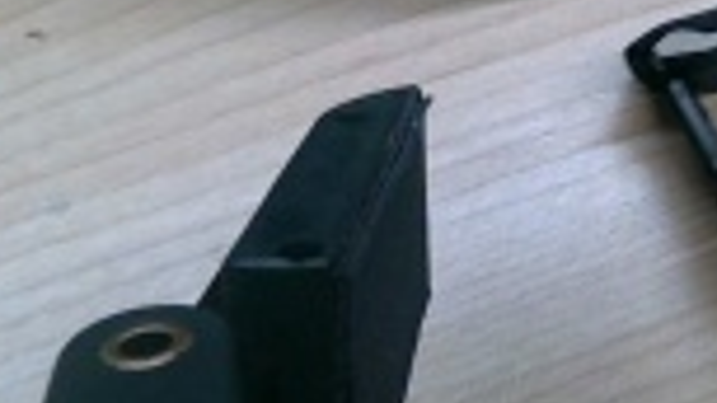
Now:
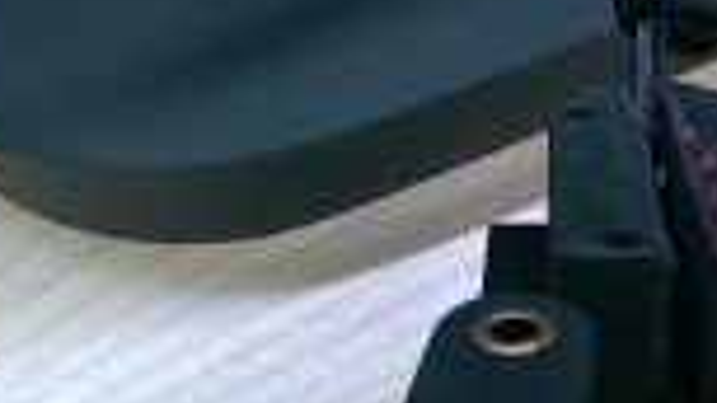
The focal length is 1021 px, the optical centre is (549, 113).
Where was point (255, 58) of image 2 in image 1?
out of view
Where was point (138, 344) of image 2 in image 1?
[218, 46]
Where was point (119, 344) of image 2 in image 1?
[196, 43]
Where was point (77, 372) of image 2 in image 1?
[144, 67]
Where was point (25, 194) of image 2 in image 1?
out of view
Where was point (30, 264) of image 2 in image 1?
out of view
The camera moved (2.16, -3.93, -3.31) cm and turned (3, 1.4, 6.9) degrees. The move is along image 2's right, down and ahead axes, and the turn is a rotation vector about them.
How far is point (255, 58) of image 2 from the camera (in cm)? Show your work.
In image 1: out of view, so can't triangulate
Depth by eye ≈ 22.7 cm
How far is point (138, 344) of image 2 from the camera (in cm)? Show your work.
In image 1: (218, 46)
Lens distortion: small
Corrected for the turn = (218, 46) rotated by (-3, -1.4, -6.9) degrees = (188, 141)
Shift in y = 141 − 344 = -203 px
Pixels from centre = 141 − 113 = 28 px
Depth = (focal length × move down − pixels from centre × move ahead) ÷ shift = (1021 × (-3.93) − 28 × (-3.31)) ÷ (-203) = (-4012.53 − (-92.68)) ÷ (-203) = -3919.85 ÷ (-203) = 19.3 cm
